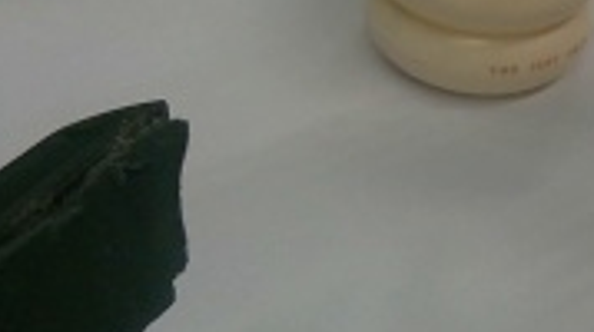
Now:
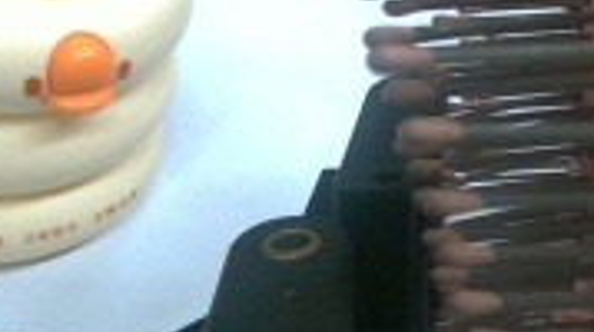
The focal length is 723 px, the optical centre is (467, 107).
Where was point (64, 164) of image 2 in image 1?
[558, 3]
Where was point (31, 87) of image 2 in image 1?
out of view
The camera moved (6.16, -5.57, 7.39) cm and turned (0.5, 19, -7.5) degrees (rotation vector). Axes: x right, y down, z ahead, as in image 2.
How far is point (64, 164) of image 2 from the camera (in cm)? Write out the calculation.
Same point in image 1: (558, 3)
Lens distortion: small
With the camera's turn undone = (558, 3) rotated by (-0.5, -19, 7.5) degrees = (329, 5)
Disparity in x = 329 - 64 = 265 px
Pixels from centre = 329 - 467 = -138 px
Depth = (focal length × move right - pixels from centre × move ahead) / disparity = (723 × 6.16 - (-138) × 7.39) / 265 = (4453.68 - (-1019.82)) / 265 = 5473.5 / 265 = 20.7 cm
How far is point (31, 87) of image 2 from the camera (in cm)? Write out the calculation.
Same point in image 1: out of view, so can't triangulate
Depth ≈ 17.7 cm
